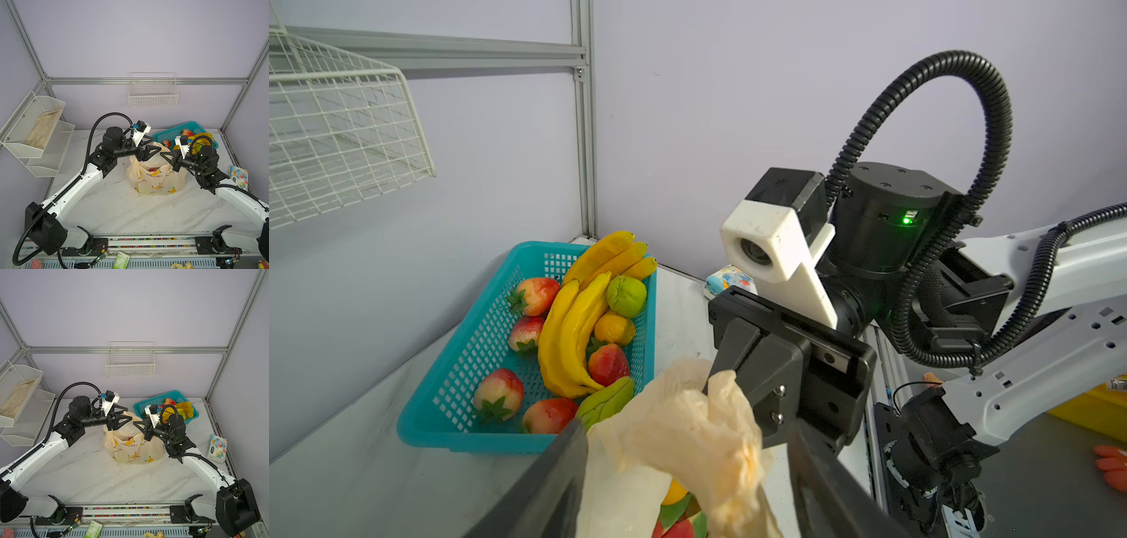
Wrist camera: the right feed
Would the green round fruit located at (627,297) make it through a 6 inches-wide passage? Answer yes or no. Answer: Yes.
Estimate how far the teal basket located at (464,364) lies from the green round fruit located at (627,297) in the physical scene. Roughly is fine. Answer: Somewhere around 9 inches.
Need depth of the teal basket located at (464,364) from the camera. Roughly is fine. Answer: Close to 16 inches.
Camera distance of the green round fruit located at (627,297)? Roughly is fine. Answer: The green round fruit located at (627,297) sits about 20 inches away.
